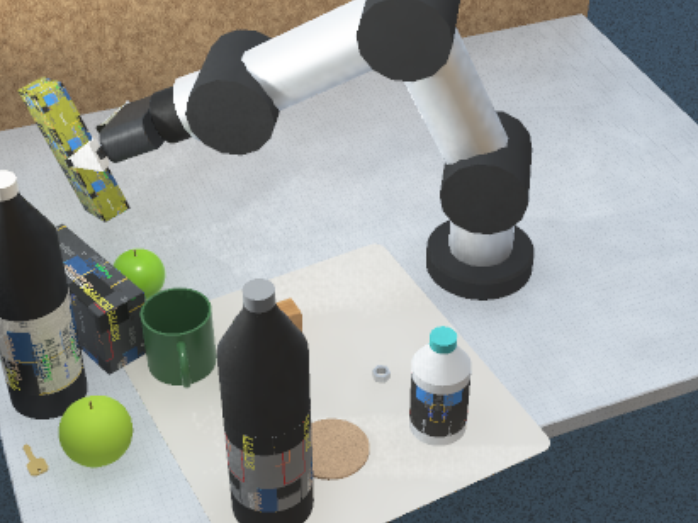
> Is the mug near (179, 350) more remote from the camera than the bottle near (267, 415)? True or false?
true
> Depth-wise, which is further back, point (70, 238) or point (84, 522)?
point (70, 238)
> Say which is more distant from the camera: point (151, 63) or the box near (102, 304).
point (151, 63)
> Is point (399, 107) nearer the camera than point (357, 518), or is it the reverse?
point (357, 518)
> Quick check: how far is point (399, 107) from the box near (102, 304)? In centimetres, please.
67cm
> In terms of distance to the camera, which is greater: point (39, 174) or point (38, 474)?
point (39, 174)
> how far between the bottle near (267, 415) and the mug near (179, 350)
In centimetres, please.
26cm
